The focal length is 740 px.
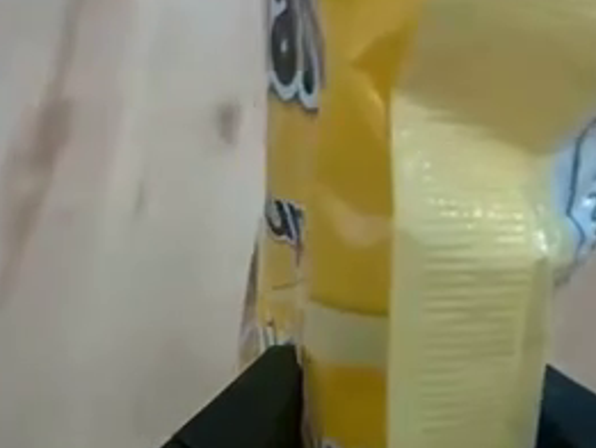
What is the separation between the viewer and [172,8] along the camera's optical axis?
30.9 cm

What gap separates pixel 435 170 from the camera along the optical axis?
66 mm

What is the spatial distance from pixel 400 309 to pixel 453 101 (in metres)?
0.019

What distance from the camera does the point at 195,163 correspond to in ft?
0.835

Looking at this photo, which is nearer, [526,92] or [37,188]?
[526,92]

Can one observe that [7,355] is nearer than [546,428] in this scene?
No

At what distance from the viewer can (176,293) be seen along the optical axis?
0.737 feet

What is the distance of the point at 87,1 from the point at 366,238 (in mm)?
289

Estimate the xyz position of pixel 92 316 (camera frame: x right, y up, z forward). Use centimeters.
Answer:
(-6.1, -2.8, 22.6)

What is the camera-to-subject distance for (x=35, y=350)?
224mm

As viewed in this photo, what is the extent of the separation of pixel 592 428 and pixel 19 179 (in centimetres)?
23.5

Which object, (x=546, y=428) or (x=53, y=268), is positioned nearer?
(x=546, y=428)

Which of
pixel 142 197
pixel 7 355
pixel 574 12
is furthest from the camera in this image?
pixel 142 197

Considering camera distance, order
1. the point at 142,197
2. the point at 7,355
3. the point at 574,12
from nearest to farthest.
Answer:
the point at 574,12
the point at 7,355
the point at 142,197

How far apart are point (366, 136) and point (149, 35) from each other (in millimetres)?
251

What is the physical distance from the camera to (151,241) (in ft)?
0.784

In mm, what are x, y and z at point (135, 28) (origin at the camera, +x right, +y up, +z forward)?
(-64, 78, 306)

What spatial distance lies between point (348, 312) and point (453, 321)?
0.036ft

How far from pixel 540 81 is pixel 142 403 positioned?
0.166 meters

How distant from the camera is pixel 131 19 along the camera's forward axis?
311 mm

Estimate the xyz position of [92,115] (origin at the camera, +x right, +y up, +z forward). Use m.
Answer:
(-0.075, 0.039, 0.281)

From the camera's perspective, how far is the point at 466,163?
0.066m

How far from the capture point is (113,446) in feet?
0.654
